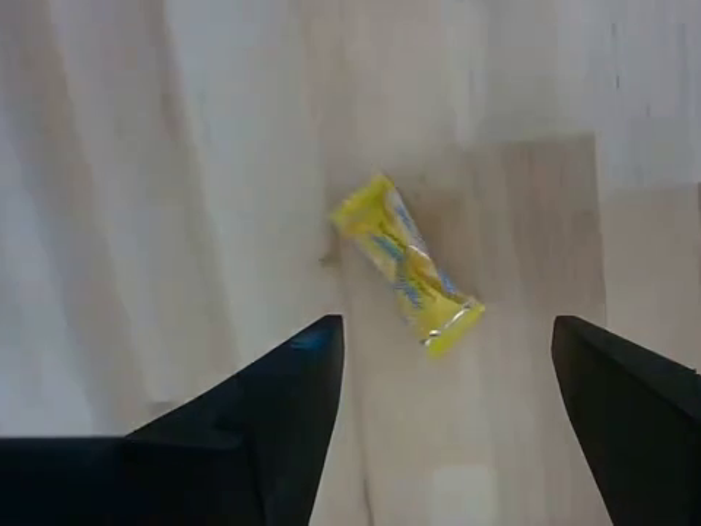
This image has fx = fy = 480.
Q: If I'm the end effector, what's the offset to the yellow candy seen at column 406, row 269 from my fingertips?
A: Left: 0.5 inches, then up: 0.0 inches, then forward: 1.8 inches.
